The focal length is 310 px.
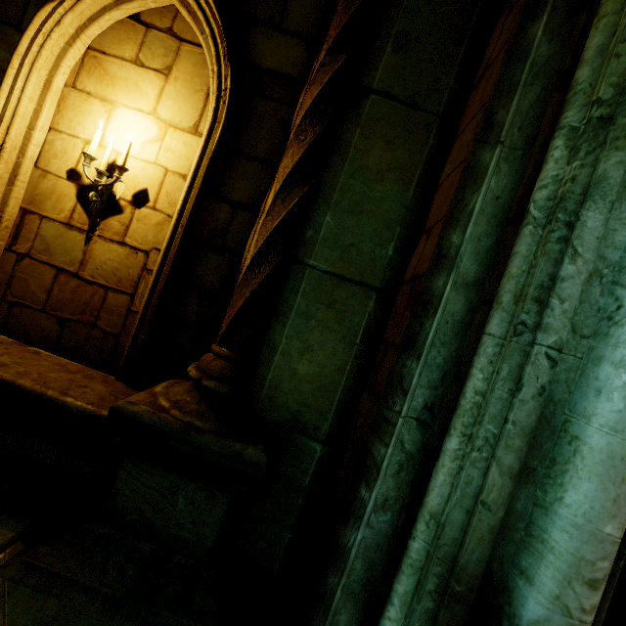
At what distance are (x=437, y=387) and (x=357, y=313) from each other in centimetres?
104

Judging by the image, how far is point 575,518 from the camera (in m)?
0.77

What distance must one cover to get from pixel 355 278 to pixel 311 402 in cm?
99

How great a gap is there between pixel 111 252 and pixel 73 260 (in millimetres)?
397

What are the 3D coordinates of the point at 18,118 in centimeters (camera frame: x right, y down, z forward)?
(-283, -187, 301)

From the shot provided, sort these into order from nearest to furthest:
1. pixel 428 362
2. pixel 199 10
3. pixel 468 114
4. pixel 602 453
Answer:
pixel 602 453
pixel 428 362
pixel 468 114
pixel 199 10

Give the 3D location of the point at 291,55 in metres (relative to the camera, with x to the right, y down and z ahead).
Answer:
(-0.20, -2.45, 2.98)

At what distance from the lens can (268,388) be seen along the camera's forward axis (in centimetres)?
235

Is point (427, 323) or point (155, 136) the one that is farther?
point (155, 136)

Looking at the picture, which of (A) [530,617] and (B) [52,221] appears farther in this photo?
(B) [52,221]

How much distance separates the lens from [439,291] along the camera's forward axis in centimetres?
144

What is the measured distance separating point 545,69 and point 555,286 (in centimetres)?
119

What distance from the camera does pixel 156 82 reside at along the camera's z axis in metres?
3.20

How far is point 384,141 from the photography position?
2363mm

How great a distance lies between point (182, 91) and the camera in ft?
10.5

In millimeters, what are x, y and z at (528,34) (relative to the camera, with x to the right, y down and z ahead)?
(999, -1289, 1450)

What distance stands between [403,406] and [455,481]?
1.38 ft

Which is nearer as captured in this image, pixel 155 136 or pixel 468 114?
pixel 468 114

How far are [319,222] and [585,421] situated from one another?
194 centimetres

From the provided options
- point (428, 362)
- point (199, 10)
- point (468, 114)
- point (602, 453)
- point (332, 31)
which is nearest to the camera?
point (602, 453)

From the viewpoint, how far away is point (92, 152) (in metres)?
3.04

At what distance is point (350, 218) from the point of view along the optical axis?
236 centimetres

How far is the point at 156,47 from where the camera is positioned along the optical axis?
320 centimetres
